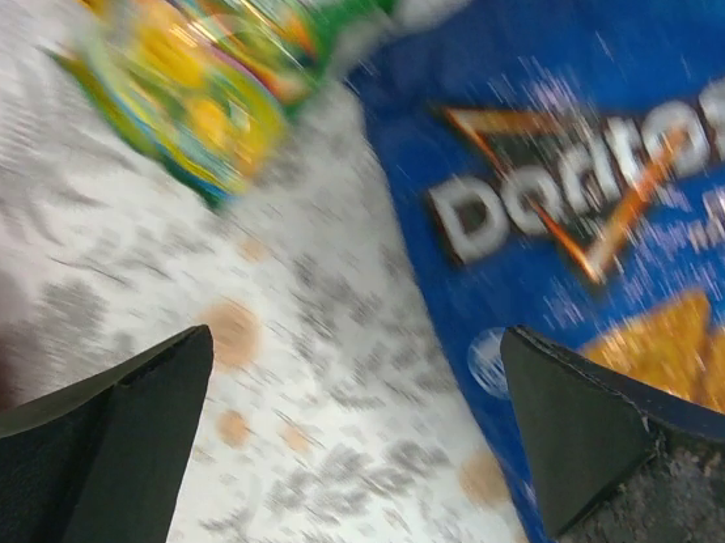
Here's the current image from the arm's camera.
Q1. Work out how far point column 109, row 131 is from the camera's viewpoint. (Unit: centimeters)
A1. About 29.9 cm.

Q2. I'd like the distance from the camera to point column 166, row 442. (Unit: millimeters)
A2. About 115 mm.

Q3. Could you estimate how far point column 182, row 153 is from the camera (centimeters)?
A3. About 26.9 cm.

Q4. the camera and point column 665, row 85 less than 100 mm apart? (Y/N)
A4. N.

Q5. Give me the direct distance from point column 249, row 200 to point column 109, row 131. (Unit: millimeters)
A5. About 99 mm.

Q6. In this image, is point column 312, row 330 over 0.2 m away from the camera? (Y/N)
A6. Y.

